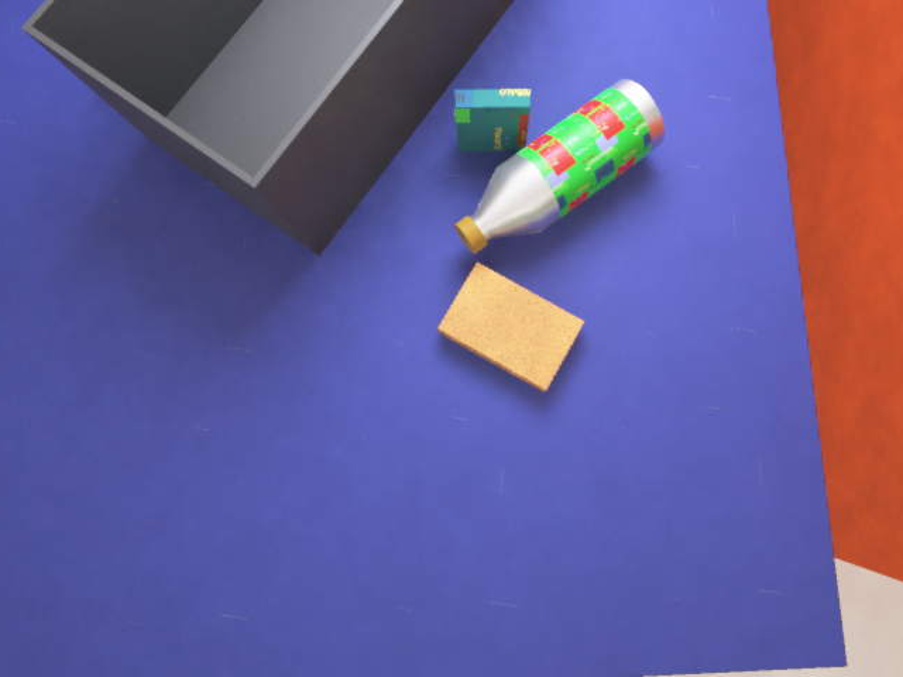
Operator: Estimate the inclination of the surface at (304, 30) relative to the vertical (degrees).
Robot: 90°
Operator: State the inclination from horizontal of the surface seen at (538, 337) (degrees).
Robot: 0°
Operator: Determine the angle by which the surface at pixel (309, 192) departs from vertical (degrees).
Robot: 0°
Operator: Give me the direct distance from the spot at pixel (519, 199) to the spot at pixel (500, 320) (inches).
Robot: 4.0 inches
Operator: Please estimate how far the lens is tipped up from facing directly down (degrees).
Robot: 9°
